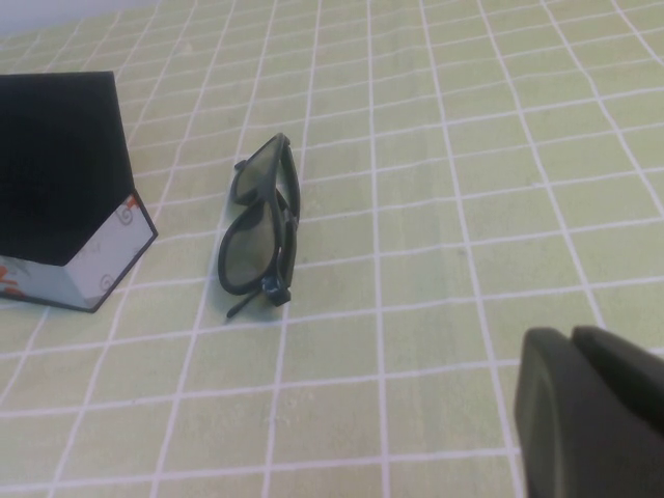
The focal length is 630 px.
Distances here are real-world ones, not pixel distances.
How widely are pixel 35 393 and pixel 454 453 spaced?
0.703ft

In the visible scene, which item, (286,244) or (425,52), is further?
(425,52)

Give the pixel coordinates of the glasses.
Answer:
(261, 224)

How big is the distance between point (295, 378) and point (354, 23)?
1.370 feet

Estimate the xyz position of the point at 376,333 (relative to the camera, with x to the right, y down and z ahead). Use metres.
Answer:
(0.023, 0.035, 0.309)

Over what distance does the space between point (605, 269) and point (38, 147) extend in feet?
1.07

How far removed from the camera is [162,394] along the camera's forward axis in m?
0.31

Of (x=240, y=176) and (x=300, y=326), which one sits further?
(x=240, y=176)

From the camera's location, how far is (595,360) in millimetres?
95

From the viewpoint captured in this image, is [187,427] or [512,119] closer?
[187,427]

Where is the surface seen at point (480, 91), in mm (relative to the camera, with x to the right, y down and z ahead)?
(110, -125, 463)

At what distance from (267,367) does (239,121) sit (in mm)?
260

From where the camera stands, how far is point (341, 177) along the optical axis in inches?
16.37

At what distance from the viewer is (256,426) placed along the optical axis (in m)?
0.28

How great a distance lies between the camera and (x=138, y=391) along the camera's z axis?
1.026 feet

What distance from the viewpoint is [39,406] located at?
32.0cm

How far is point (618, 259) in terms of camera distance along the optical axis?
1.032 ft

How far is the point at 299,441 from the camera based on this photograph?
0.27m

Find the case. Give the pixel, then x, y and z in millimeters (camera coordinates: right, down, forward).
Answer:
(65, 193), at (-159, -42, 383)
